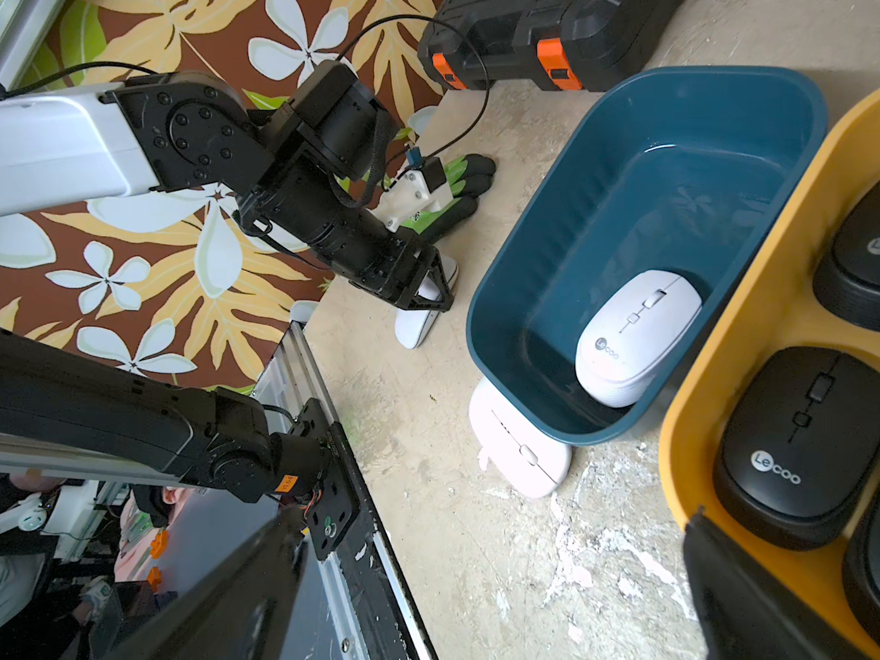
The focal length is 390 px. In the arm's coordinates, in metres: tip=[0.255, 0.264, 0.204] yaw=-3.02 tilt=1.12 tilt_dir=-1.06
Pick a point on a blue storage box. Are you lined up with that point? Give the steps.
Blue storage box: at (674, 175)
Spot straight below the gripper: (692, 553)
Error right in the image ≈ 0.048 m (measured in the arm's xy plane; from this camera angle, the point appears left of the landing spot)
Error up in the image ≈ 0.247 m
Image right, in the arm's axes = (cos(yaw), sin(yaw)) = (cos(-3.02), sin(-3.02)) = (-0.993, -0.121)
Image up, in the arm's axes = (-sin(yaw), cos(yaw)) = (0.121, -0.993)
Move = error right × image right + error up × image up = 0.048 × (-0.993, -0.121) + 0.247 × (0.121, -0.993) = (-0.018, -0.251) m
Goal = tip + move = (0.255, 0.264) + (-0.018, -0.251) = (0.237, 0.013) m
Distance to move = √((-0.018)² + (-0.251)²) = 0.252 m
Lined up (within 0.02 m)? 0.252 ≥ 0.02, so no
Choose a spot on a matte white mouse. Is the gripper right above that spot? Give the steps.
Matte white mouse: at (643, 320)
Spot straight below the gripper: (692, 553)
Error right in the image ≈ 0.007 m (measured in the arm's xy plane; from this camera angle, the point appears left of the landing spot)
Error up in the image ≈ 0.127 m
Image right, in the arm's axes = (cos(yaw), sin(yaw)) = (cos(-3.02), sin(-3.02)) = (-0.993, -0.121)
Image up, in the arm's axes = (-sin(yaw), cos(yaw)) = (0.121, -0.993)
Move = error right × image right + error up × image up = 0.007 × (-0.993, -0.121) + 0.127 × (0.121, -0.993) = (0.008, -0.127) m
Goal = tip + move = (0.255, 0.264) + (0.008, -0.127) = (0.263, 0.137) m
Distance to move = √(0.008² + (-0.127)²) = 0.127 m
Lined up (within 0.02 m)? 0.127 ≥ 0.02, so no
